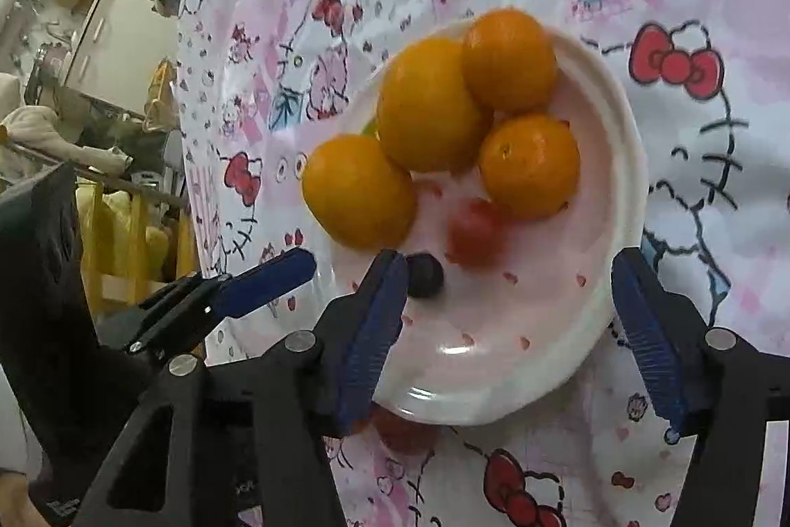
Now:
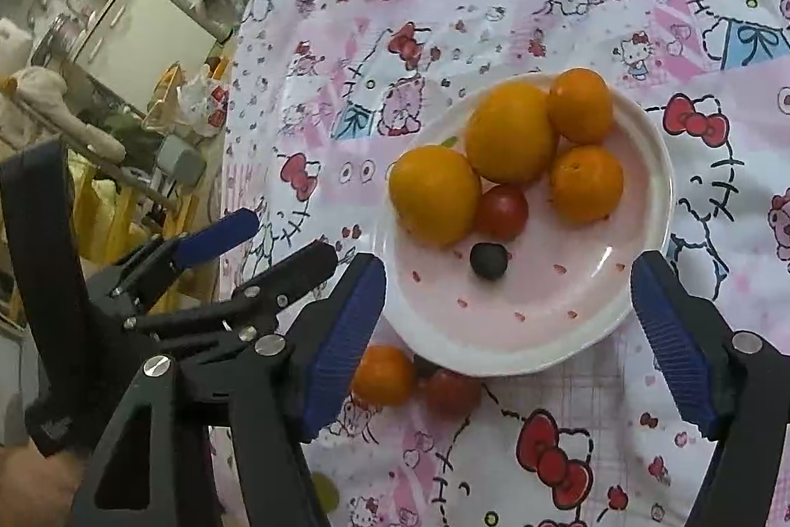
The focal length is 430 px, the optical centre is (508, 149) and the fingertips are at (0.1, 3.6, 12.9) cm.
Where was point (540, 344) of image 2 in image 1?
[493, 381]
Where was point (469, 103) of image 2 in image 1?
[384, 73]
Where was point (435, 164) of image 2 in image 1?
[346, 158]
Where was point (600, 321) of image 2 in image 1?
[562, 353]
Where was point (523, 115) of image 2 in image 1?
[436, 83]
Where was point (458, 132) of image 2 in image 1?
[375, 111]
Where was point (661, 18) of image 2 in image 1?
out of view
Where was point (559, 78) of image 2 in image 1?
[474, 26]
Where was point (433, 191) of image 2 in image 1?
[345, 194]
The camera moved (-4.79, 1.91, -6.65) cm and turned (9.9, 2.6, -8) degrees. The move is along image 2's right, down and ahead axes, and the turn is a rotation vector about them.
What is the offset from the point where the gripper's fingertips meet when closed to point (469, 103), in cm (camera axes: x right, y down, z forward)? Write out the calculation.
In image 1: (384, 73)
Lens distortion: small
Without the rotation = (384, 73) rotated by (-9.9, -2.6, 8) degrees = (372, 130)
Parallax in x = 372 - 469 = -97 px
Pixels from centre = 372 - 508 = -136 px
Depth = (focal length * move right - pixels from centre * move ahead) / parallax = (430 * (-4.79) - (-136) * (-6.65)) / (-97) = (-2059.7 - 904.4) / (-97) = -2964.1 / (-97) = 30.6 cm
Right of the camera = (x - centre x) * depth / focal length = (469 - 508) * 30.6 / 430 = -2.8 cm
Down from the camera = (y - centre y) * depth / focal length = (103 - 149) * 30.6 / 430 = -3.3 cm
Offset = (right, down, depth) - fingertips = (-2.8, -3.3, 30.6) - (0.1, 3.6, 12.9) = (-2.9, -6.9, 17.7) cm
Between the fingers? no
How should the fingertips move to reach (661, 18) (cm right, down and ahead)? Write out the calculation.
In image 1: out of view, so can't triangulate
Estimated depth: about 28.5 cm
Right of the camera: about 11.0 cm
Down from the camera: about -9.4 cm
Offset = (right, down, depth) - fingertips = (11.0, -9.4, 28.5) - (0.1, 3.6, 12.9) = (10.9, -13.0, 15.6) cm
Between the fingers? no
